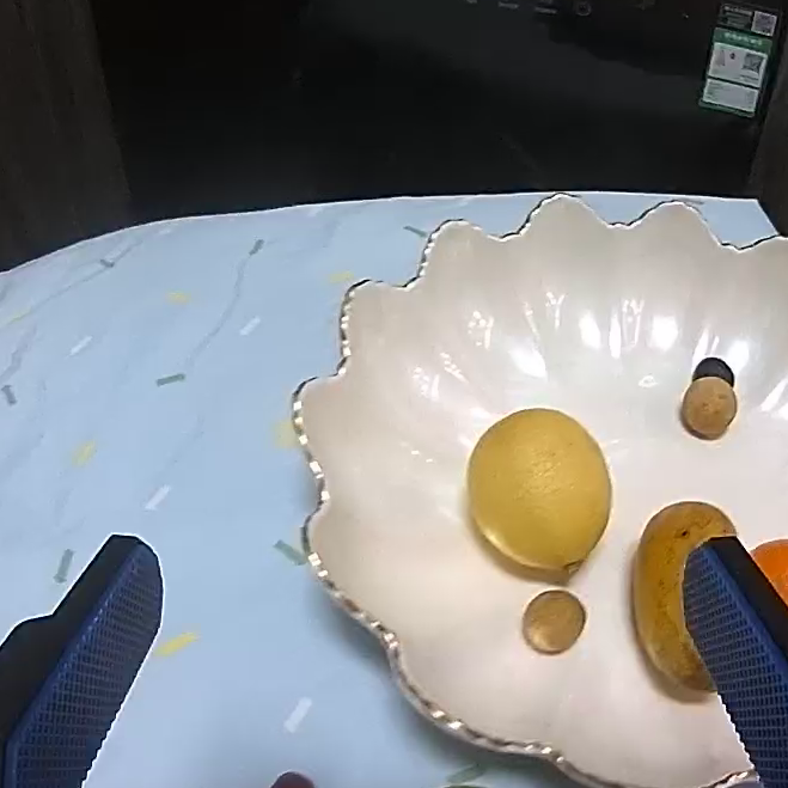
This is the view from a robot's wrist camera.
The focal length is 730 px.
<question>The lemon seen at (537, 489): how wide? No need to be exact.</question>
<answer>6 centimetres</answer>
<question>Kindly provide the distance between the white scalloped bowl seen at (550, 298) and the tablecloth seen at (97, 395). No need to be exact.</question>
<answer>23 centimetres</answer>
